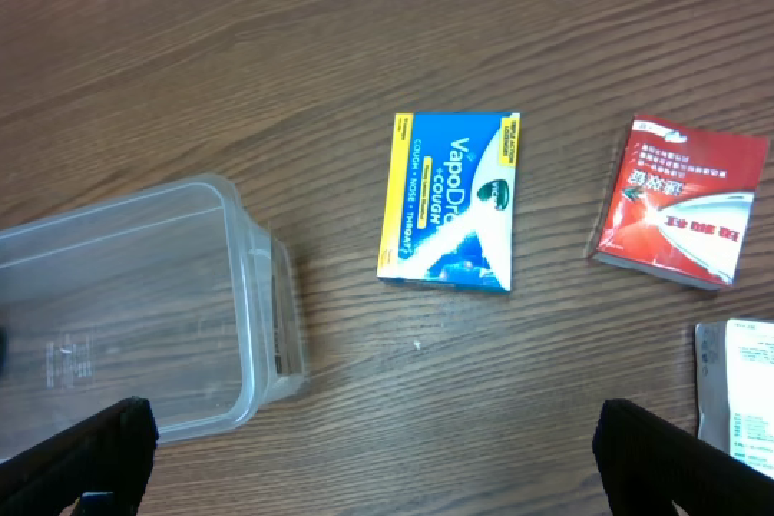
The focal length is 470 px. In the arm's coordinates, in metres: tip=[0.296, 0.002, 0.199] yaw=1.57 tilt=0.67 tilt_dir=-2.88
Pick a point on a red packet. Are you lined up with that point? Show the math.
Red packet: at (682, 195)
Spot straight below the gripper: (434, 379)
Gap right in the image ≈ 0.143 m
Gap up in the image ≈ 0.103 m
Image right, in the arm's axes = (cos(yaw), sin(yaw)) = (cos(1.57), sin(1.57)) = (0.001, 1.000)
Image up, in the arm's axes = (-sin(yaw), cos(yaw)) = (-1.000, 0.001)
Move = gap right × image right + gap up × image up = 0.143 × (0.001, 1.000) + 0.103 × (-1.000, 0.001) = (-0.103, 0.143) m
New position = tip + move = (0.296, 0.002) + (-0.103, 0.143) = (0.193, 0.145) m
Distance to move = √((-0.103)² + 0.143²) = 0.176 m
Lined up (within 0.02 m)? 0.176 ≥ 0.02, so no
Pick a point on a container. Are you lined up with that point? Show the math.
Container: at (135, 293)
Spot straight below the gripper: (434, 379)
Gap right in the image ≈ -0.229 m
Gap up in the image ≈ 0.061 m
Image right, in the arm's axes = (cos(yaw), sin(yaw)) = (cos(1.57), sin(1.57)) = (0.001, 1.000)
Image up, in the arm's axes = (-sin(yaw), cos(yaw)) = (-1.000, 0.001)
Move = gap right × image right + gap up × image up = -0.229 × (0.001, 1.000) + 0.061 × (-1.000, 0.001) = (-0.061, -0.229) m
New position = tip + move = (0.296, 0.002) + (-0.061, -0.229) = (0.235, -0.227) m
Distance to move = √((-0.061)² + (-0.229)²) = 0.237 m
Lined up (within 0.02 m)? 0.237 ≥ 0.02, so no
